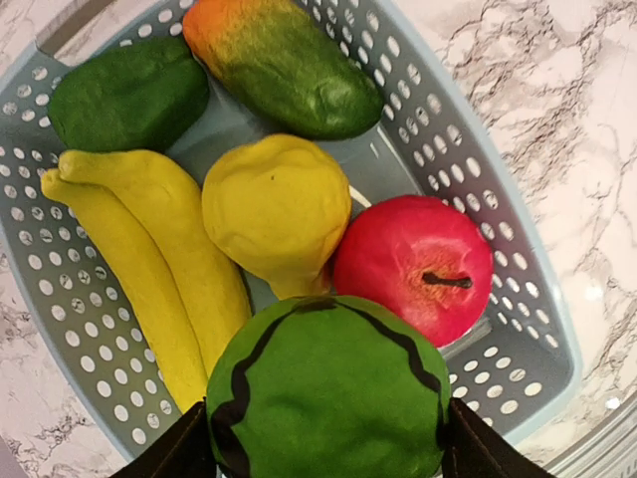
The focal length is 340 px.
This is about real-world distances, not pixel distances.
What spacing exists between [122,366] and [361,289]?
0.443ft

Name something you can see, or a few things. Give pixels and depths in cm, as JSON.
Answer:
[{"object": "red apple", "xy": [413, 264], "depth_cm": 13.0}, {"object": "yellow fruit", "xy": [277, 209], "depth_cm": 12.5}, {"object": "green-orange fruit", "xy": [289, 65], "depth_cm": 13.5}, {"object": "grey-blue basket", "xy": [518, 299], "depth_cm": 14.3}, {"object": "dark green pepper", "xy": [129, 95], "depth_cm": 13.7}, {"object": "green striped melon", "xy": [328, 388], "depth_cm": 7.0}]

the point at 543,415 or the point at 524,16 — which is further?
the point at 524,16

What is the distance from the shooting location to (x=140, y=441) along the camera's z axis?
0.13 m

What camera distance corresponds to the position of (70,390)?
8.23 inches

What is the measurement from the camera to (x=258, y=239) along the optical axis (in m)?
0.13

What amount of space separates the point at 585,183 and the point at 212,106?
0.26 metres

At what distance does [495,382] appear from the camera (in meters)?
0.15

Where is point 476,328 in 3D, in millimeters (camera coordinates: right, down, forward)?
(96, 52, 193)

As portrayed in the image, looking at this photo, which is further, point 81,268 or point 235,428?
point 81,268

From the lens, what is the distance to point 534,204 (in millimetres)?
193

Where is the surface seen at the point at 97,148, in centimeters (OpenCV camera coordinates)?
(-11.2, -4.7, 13.4)

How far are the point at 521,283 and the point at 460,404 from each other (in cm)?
7.5

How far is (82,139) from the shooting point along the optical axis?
0.13 m

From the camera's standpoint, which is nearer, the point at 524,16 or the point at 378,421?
the point at 378,421

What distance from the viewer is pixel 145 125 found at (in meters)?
0.14

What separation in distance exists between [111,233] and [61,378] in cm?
17.7

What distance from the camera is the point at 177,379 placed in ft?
0.55
